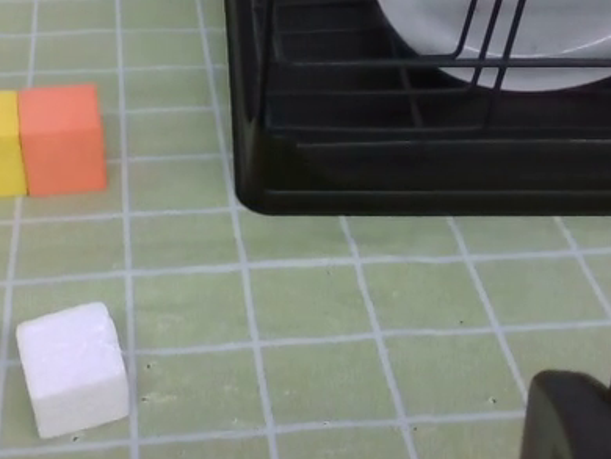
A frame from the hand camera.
<question>Width of the white cube @ (72, 367) greater than 50 mm?</question>
<answer>no</answer>
<question>Find the depth of the white cube @ (72, 367). I need it in millimeters. Just the number.</question>
<answer>344</answer>
